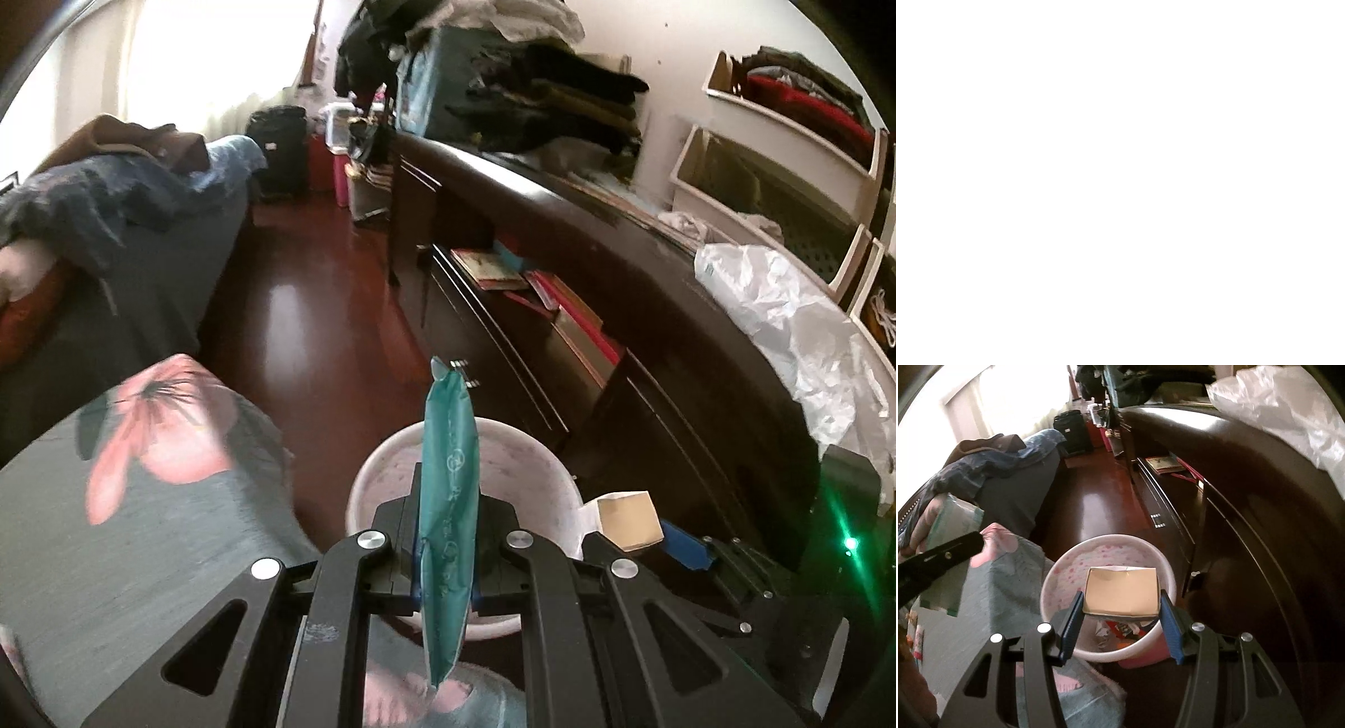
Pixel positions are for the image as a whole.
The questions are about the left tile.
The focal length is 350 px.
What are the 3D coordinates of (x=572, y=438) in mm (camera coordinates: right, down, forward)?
(178, 75, 445)

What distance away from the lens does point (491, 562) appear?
2.92 inches

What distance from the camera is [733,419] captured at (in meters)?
0.210

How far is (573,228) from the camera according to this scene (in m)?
0.356

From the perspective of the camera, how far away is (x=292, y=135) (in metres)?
1.792

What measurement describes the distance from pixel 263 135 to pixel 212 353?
182.2 cm

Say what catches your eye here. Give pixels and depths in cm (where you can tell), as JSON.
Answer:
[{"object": "bed", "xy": [113, 224]}, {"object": "long dark dresser", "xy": [645, 347], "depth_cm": 30.2}, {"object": "flat teal plastic packet", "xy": [449, 504], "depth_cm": 7.9}, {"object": "pink-spotted white trash bin", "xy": [392, 465], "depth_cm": 34.8}, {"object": "grey flowered cloth", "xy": [140, 532]}, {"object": "red-brown floor", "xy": [303, 314], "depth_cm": 120.4}]

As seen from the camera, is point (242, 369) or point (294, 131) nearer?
point (242, 369)

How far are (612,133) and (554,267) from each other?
0.346 meters

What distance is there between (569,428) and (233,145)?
163.7cm

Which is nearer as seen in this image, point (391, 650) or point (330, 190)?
point (391, 650)

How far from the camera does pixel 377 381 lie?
1027 mm

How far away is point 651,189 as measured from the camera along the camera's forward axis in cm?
43.7

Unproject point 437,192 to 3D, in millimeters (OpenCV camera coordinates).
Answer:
(-10, -457, 727)

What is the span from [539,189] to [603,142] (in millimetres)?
244

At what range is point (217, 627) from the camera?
44 millimetres

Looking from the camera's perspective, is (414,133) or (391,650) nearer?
(391,650)

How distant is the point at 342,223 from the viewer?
185.9 cm
